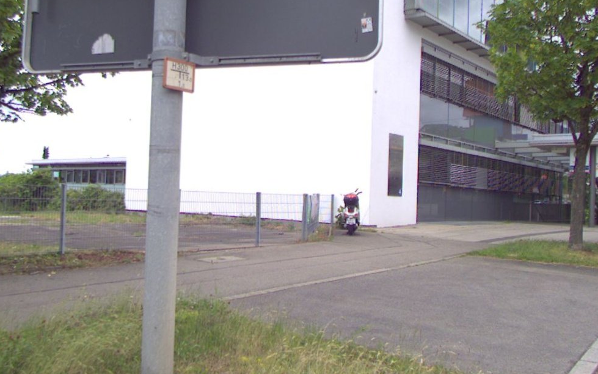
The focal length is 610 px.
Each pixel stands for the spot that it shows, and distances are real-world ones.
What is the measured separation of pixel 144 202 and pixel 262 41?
24013mm

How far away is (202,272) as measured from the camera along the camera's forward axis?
9.07 m

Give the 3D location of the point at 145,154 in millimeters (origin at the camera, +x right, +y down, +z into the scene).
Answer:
(-7091, -1431, 27240)

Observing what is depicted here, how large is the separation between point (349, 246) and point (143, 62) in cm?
964

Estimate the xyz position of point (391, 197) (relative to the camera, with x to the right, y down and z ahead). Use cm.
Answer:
(300, 34, 2060)

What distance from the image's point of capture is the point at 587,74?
14.1m

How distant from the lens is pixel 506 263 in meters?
12.0

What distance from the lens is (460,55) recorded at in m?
25.0

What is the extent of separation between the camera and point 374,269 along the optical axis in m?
10.4

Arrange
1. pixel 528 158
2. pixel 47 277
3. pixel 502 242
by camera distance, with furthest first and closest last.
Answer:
pixel 528 158
pixel 502 242
pixel 47 277

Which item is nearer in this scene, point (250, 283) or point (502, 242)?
point (250, 283)

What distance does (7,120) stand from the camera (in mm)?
10818

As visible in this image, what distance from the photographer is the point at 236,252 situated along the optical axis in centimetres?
1160

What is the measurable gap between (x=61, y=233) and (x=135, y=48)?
19.1 feet

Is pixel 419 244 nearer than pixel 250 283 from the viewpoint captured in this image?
No

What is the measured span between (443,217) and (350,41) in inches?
820

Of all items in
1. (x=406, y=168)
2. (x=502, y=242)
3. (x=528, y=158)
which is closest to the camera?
(x=502, y=242)

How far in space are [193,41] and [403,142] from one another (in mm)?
17337

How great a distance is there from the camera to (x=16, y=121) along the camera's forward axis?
10.8m

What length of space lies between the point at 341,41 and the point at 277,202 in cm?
1809

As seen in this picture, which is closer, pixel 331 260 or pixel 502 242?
pixel 331 260

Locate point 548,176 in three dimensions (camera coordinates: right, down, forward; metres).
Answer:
(13.16, -0.50, 34.43)

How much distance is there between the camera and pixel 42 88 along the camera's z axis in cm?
1055
